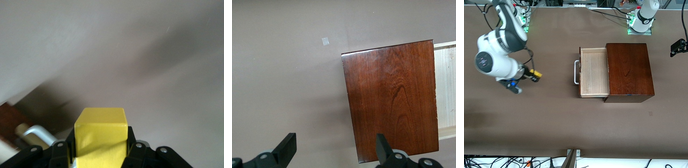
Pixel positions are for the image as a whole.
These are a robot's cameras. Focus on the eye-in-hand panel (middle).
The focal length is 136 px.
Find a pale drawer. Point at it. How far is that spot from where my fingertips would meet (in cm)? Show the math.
Where the fingertips would meet: pixel (336, 136), depth ≈ 16.4 cm
Pale drawer: pixel (446, 88), depth ≈ 49.0 cm
Ahead = object depth − fingertip depth = 49.0 − 16.4 = 32.6 cm
Right of the fingertips ≈ 37.9 cm
Down from the fingertips ≈ -5.3 cm
Distance = √(ahead² + right² + down²) = √(32.6² + 37.9² + (-5.3)²) = 50.3 cm
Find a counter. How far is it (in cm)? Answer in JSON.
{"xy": [285, 88], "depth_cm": 59.6}
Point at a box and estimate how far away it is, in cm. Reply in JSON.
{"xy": [391, 98], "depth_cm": 39.1}
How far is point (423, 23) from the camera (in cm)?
55.7
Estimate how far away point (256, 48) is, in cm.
56.7
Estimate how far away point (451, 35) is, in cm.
56.6
